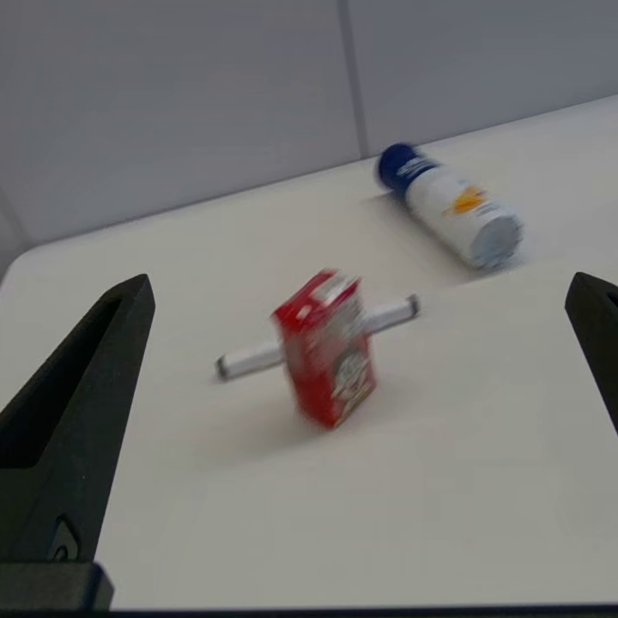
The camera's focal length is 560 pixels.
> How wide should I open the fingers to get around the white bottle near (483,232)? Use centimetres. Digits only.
4.9
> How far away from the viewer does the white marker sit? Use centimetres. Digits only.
39.1
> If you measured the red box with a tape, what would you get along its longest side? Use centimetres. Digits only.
9.2
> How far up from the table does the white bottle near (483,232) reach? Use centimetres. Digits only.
4.9
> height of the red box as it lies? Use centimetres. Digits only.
8.6
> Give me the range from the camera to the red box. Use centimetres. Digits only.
30.9
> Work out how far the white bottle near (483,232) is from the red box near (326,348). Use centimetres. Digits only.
17.1
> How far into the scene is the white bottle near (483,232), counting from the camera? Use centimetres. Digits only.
40.7
